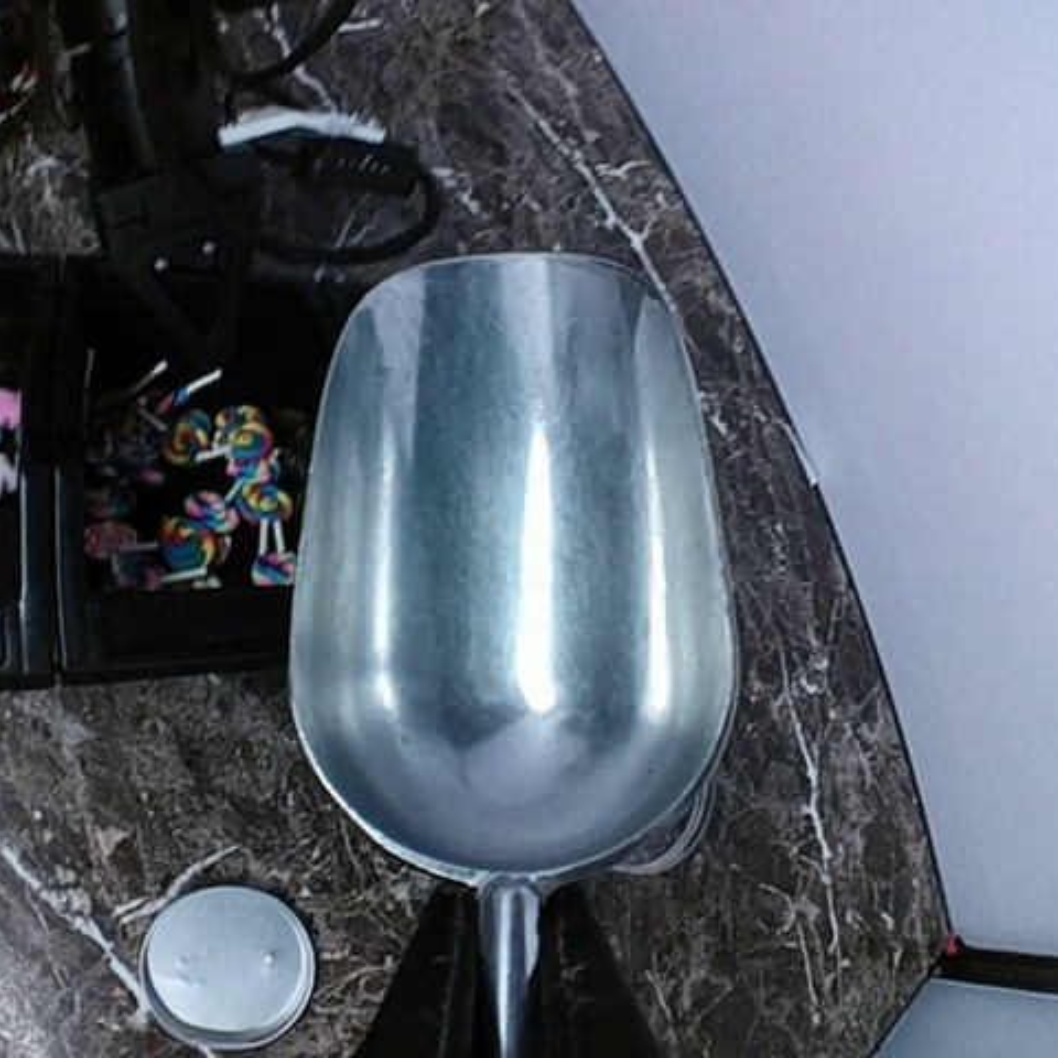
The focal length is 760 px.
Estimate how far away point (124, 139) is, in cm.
23.6
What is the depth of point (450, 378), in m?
0.12
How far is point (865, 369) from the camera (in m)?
0.56
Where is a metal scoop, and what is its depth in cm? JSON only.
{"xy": [512, 640], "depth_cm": 10.7}
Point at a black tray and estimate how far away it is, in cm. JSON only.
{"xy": [115, 633], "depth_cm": 21.4}
